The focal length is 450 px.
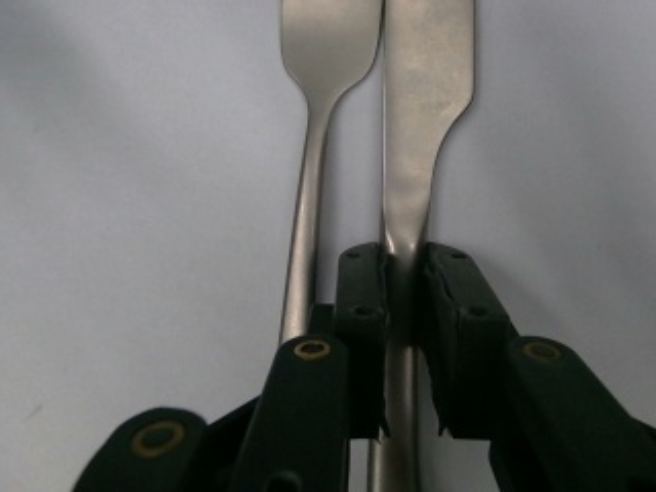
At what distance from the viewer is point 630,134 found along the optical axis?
100 mm

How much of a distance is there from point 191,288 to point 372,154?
5.7cm

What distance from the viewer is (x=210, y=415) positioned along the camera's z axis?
0.386 feet

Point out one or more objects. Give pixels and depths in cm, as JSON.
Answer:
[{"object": "fork", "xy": [326, 52], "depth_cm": 10.5}, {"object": "knife", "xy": [423, 124], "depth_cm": 8.7}]

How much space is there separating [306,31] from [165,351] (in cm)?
8.7

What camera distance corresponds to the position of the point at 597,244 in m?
0.10

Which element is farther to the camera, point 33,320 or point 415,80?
point 33,320

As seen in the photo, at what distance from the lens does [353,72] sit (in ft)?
0.31

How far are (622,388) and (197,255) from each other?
0.11m

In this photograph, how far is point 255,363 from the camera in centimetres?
11.5

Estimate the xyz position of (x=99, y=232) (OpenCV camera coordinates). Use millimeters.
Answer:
(-58, -3, 118)

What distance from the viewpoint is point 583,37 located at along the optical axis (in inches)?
3.93

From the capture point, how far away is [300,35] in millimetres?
106

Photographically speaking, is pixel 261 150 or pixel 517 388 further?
pixel 261 150

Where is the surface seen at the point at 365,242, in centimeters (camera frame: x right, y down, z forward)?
(0.8, -0.1, 9.3)

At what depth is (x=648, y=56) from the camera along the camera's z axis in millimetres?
98

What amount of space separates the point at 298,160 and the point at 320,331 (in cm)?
4.8

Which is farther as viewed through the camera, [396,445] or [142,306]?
[142,306]
